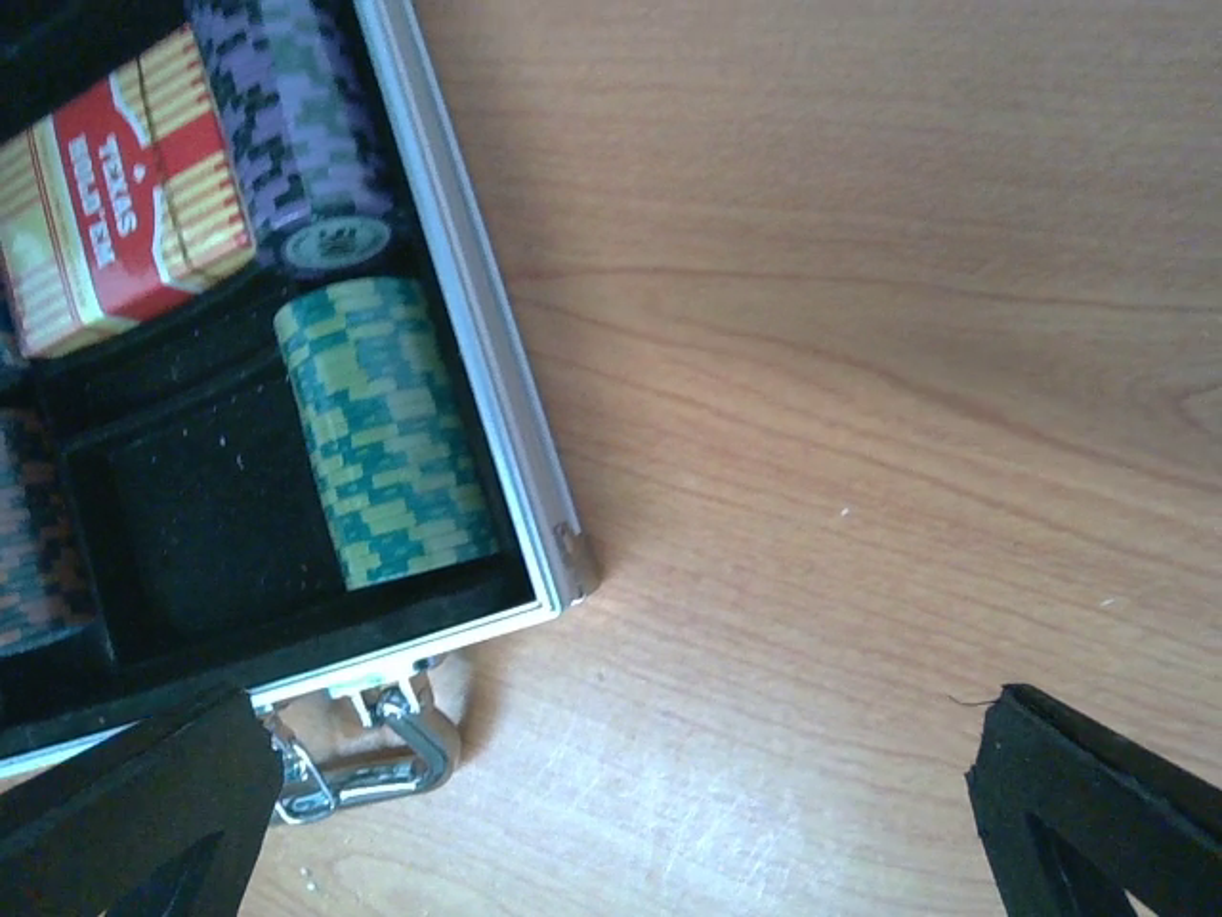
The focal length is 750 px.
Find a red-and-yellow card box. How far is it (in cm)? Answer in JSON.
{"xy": [125, 220], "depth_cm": 21.0}
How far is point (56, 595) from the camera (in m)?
0.218
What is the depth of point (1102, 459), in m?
0.162
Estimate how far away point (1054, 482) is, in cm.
16.5
